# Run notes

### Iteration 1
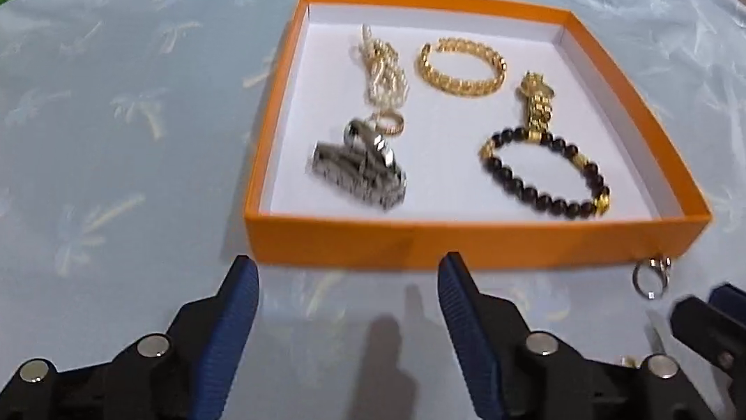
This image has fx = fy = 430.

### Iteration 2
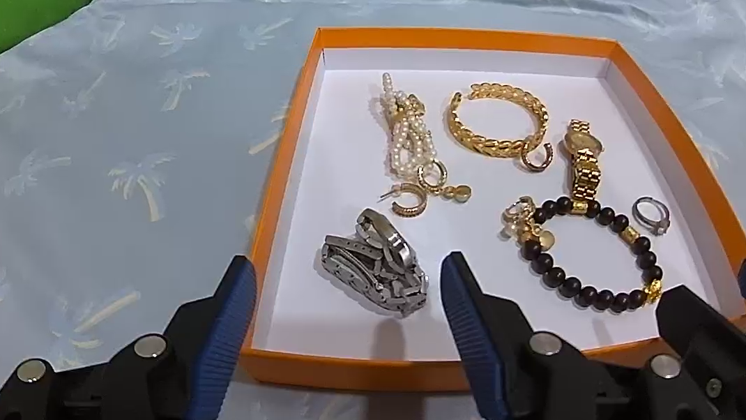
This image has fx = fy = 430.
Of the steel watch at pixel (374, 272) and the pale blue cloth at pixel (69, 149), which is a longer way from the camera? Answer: The pale blue cloth.
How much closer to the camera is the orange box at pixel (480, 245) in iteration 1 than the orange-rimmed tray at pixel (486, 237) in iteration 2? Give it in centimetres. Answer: 2.8 centimetres.
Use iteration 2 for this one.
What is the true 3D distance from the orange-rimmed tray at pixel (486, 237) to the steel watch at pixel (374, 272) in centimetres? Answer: 5.4 centimetres.
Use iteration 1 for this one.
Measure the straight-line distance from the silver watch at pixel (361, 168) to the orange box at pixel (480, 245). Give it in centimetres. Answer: 6.4 centimetres.
